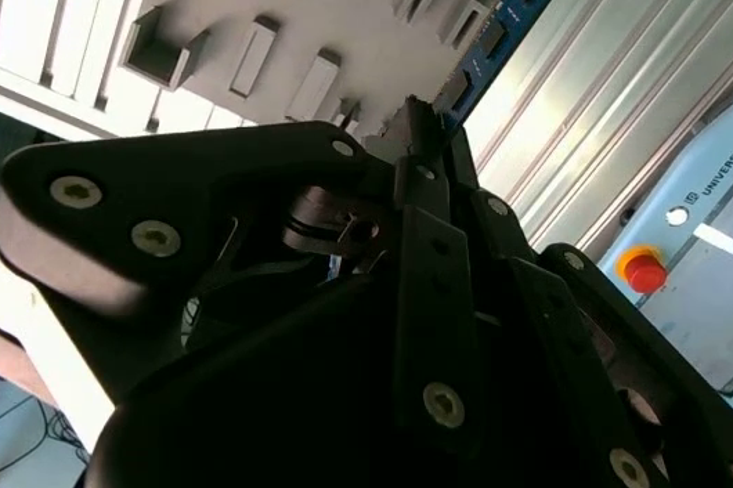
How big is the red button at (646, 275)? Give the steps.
Real size: about 3.0 cm
Edge pixels: (630, 259), (659, 288)
Size in the image = sqrt((659 - 630)^2 + (288 - 259)^2) = 41 px
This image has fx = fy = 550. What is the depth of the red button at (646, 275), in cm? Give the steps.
Depth = focal length * real size / size in the image = 550 * 3.0 / 41 = 40.2 cm
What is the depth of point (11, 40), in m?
0.382
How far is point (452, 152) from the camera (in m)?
0.147
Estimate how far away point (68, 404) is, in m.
0.073
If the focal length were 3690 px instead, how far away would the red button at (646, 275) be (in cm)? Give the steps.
Depth = focal length * real size / size in the image = 3690 * 3.0 / 41 = 270.0 cm
